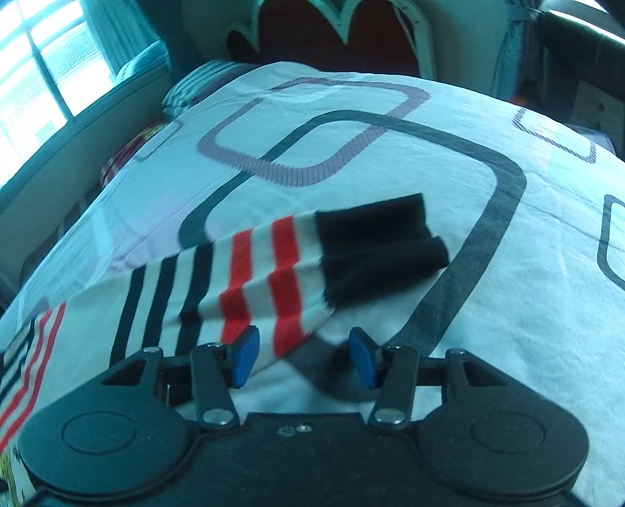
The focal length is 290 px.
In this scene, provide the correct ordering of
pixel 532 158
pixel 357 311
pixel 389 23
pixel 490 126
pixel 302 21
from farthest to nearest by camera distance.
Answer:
pixel 302 21
pixel 389 23
pixel 490 126
pixel 532 158
pixel 357 311

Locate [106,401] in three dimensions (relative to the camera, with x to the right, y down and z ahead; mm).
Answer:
(-49, 33, 52)

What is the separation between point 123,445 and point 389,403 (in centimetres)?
6.0

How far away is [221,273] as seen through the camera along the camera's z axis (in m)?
0.212

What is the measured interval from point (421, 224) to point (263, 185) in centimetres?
16.8

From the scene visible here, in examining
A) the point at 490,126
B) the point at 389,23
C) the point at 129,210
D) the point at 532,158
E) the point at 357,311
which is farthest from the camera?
the point at 389,23

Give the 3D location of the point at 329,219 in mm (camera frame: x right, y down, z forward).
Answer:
(15, -31, 196)

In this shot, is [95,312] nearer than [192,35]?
Yes

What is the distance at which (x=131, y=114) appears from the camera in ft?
4.705

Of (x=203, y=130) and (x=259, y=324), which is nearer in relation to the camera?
(x=259, y=324)

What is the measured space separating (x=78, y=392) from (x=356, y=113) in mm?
374

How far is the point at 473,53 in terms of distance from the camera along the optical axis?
0.717 meters

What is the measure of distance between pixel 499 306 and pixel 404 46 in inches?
46.17

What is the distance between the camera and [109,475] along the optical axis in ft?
0.105

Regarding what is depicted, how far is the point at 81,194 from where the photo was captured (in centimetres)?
141.9

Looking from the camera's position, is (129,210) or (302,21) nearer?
(129,210)

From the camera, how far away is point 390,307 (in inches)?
6.14

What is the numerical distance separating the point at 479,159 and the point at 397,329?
0.181 metres

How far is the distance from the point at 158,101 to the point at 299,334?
6.608ft

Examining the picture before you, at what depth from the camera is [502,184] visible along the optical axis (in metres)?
0.189

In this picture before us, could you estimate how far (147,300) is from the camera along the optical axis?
22.2cm

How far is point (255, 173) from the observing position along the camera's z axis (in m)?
0.303

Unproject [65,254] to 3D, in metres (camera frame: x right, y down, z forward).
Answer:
(-0.408, -0.018, 0.362)
